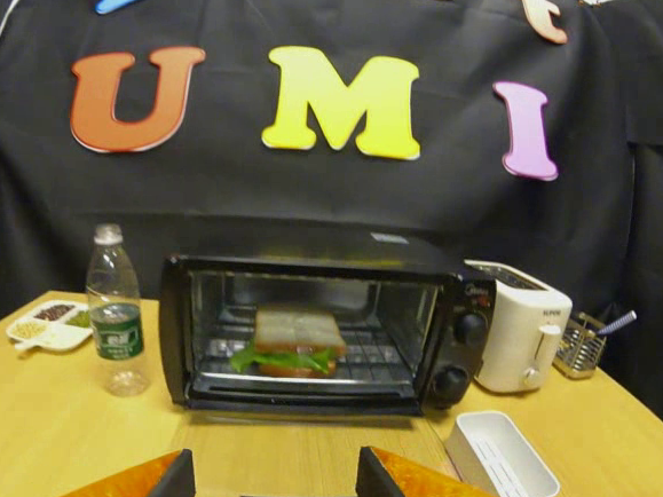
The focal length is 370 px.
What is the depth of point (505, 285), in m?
0.406
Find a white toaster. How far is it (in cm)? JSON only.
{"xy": [531, 305], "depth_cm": 36.6}
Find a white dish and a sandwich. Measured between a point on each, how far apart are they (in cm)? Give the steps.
White dish: pixel (496, 459), depth ≈ 28.9 cm
Sandwich: pixel (297, 347), depth ≈ 37.8 cm
Offset in the image plane ≈ 23.5 cm
Depth offset = 37.8 - 28.9 = 8.9 cm
Total distance = sqrt(offset in the image plane^2 + depth offset^2) = sqrt(23.5^2 + 8.9^2) = 25.1 cm
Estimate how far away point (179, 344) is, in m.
0.346
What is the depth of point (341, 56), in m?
0.622
